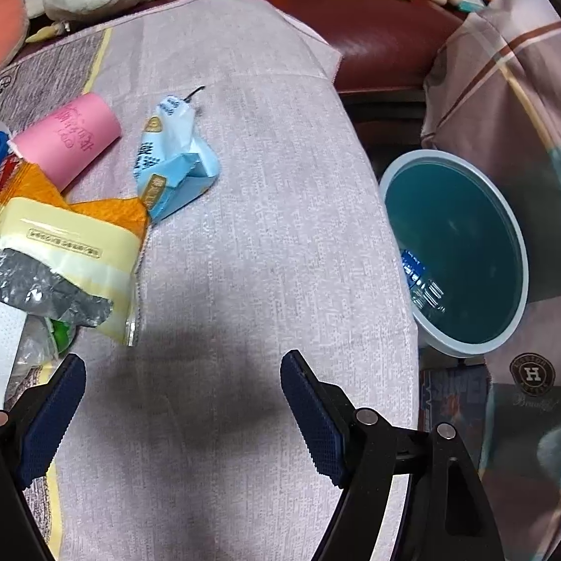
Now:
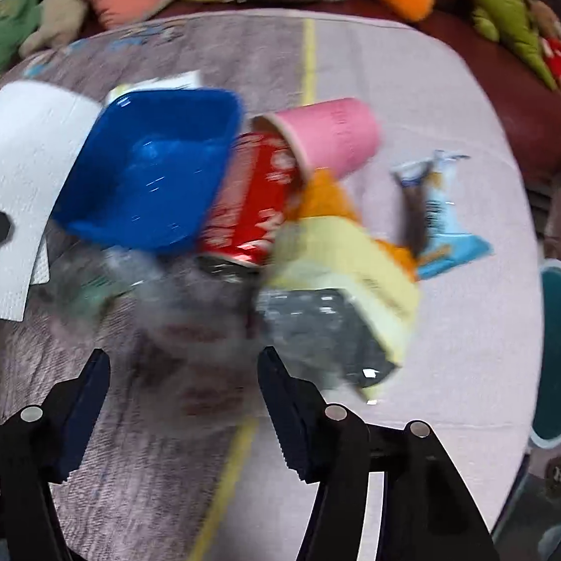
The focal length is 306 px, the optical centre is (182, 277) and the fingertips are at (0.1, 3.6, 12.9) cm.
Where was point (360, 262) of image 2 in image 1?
[29, 224]
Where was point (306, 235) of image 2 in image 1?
out of view
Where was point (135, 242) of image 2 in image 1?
out of view
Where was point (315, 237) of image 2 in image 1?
[2, 216]
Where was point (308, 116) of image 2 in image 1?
[40, 126]
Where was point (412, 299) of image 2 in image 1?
[112, 236]
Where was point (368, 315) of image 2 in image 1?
[45, 261]
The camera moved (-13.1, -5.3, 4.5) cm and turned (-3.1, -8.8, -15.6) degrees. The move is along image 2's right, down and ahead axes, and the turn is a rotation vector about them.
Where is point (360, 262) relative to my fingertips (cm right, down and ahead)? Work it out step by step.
Match in image 1: (29, 224)
Lens distortion: too large to triangulate
Depth ≈ 12.2 cm
Right of the camera ≈ 8.1 cm
Down from the camera ≈ -0.7 cm
Offset = (right, down, depth) - fingertips = (8.1, -0.7, 12.2) - (0.1, 3.6, 12.9) = (8.0, -4.3, -0.7) cm
Between the fingers? no
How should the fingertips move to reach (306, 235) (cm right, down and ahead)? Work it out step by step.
Match in image 1: out of view, so can't triangulate
Depth ≈ 12.6 cm
Right of the camera ≈ 5.4 cm
Down from the camera ≈ -1.8 cm
Offset = (right, down, depth) - fingertips = (5.4, -1.8, 12.6) - (0.1, 3.6, 12.9) = (5.3, -5.4, -0.3) cm
Between the fingers? no
